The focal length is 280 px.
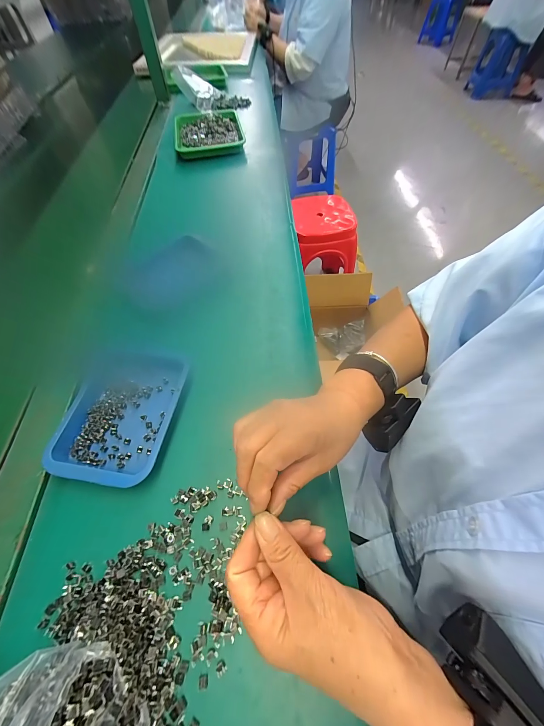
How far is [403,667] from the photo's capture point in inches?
6.16

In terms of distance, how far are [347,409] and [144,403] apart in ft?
0.775

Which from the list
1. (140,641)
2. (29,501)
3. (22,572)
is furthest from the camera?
(29,501)

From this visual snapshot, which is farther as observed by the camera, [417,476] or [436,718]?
[417,476]

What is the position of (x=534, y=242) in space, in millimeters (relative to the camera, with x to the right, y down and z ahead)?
(182, -83, 194)

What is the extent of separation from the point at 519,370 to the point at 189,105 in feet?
3.611

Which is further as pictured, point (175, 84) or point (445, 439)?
point (175, 84)

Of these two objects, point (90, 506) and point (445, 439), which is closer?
point (445, 439)

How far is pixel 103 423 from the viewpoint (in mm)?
322

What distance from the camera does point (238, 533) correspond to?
0.852 feet

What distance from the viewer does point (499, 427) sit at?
19.8 centimetres

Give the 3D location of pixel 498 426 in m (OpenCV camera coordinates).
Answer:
(0.160, 0.045, 0.199)

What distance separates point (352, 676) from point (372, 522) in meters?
0.224

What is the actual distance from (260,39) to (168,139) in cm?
114.8

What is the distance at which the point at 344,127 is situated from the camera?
166.0cm

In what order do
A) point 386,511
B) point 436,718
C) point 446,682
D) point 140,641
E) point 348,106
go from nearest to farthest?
1. point 436,718
2. point 446,682
3. point 140,641
4. point 386,511
5. point 348,106

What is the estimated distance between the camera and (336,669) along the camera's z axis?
0.150 m

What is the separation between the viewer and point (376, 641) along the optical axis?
159 millimetres

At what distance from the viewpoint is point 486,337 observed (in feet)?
0.710

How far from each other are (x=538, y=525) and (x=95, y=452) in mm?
372

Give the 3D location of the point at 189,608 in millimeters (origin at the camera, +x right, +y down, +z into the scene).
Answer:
(-69, 204, 234)

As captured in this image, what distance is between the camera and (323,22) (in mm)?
1103

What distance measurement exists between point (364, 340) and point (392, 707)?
1.087 meters
